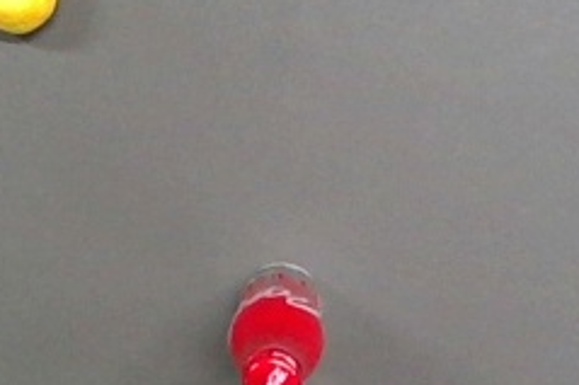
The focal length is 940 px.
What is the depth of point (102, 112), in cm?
59.3
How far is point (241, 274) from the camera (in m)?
0.607
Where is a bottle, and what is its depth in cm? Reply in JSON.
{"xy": [279, 320], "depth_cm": 48.3}
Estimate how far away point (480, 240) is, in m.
0.598
